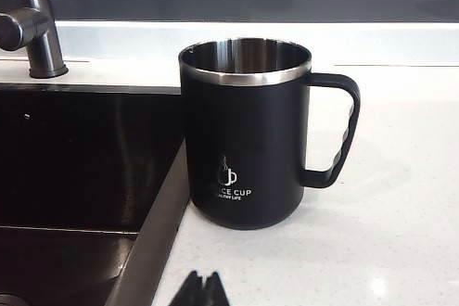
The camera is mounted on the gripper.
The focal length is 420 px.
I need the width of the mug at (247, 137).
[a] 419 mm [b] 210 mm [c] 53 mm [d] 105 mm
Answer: [d]
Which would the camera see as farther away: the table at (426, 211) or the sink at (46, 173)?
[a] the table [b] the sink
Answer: [b]
